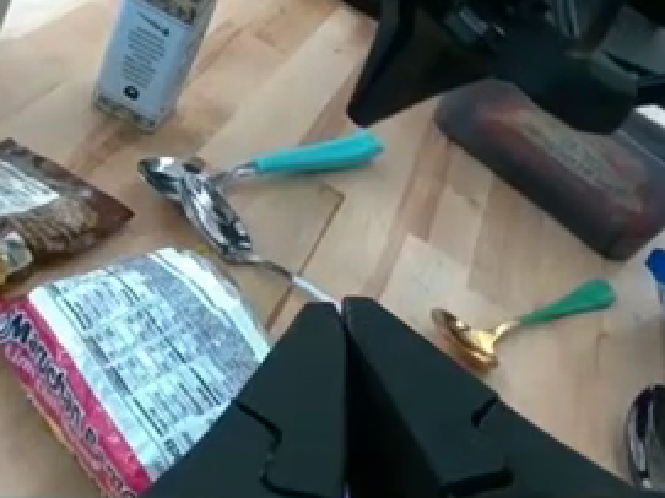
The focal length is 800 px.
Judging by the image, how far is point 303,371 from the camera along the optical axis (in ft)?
0.272

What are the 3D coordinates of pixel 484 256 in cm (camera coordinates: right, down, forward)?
(9.4, 0.4, 51.3)

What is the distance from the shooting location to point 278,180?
1.549 ft

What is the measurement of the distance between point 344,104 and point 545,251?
0.567 feet

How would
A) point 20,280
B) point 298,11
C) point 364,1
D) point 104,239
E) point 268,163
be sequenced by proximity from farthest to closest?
point 364,1 > point 298,11 > point 268,163 > point 104,239 > point 20,280

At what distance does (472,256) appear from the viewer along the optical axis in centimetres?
50.7

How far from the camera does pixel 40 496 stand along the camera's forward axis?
10.82 inches

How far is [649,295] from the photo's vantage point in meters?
0.568

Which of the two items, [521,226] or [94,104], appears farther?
[521,226]

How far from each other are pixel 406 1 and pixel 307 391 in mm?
338

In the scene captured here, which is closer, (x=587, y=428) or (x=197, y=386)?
(x=197, y=386)

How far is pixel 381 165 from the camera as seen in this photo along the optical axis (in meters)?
0.535

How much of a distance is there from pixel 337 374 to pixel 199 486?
25 mm

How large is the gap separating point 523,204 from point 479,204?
45 mm

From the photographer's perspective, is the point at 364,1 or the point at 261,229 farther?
the point at 364,1

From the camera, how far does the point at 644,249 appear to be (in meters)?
0.614

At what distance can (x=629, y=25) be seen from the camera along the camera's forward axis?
1117 millimetres

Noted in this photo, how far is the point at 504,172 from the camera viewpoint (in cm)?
59.6

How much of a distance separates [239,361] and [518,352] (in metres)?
0.224

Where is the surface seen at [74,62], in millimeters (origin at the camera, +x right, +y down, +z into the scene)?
(-158, -114, 467)

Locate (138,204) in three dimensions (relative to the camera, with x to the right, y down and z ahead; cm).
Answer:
(-10.1, -2.3, 40.3)

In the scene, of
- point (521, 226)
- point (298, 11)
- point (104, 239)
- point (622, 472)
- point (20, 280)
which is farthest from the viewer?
point (298, 11)

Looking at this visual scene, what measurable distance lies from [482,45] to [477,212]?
7.92 inches
